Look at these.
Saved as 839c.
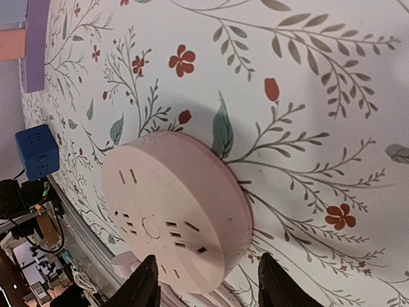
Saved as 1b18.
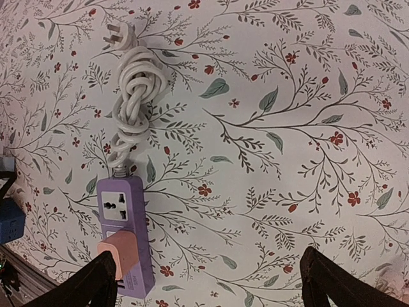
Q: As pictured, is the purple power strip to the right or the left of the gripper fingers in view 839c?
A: Left
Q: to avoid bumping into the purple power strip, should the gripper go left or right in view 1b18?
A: Right
